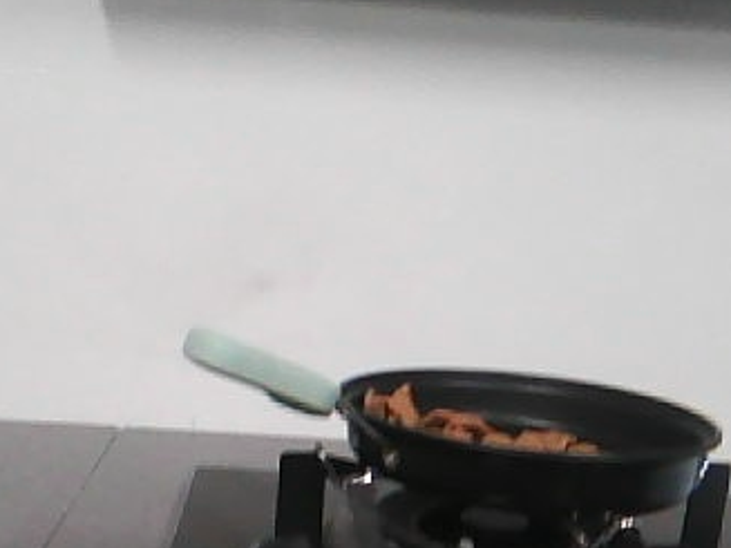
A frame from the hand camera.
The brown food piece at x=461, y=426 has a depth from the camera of 49.6 cm.
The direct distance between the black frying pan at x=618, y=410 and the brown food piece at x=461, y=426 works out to 8.6 cm.
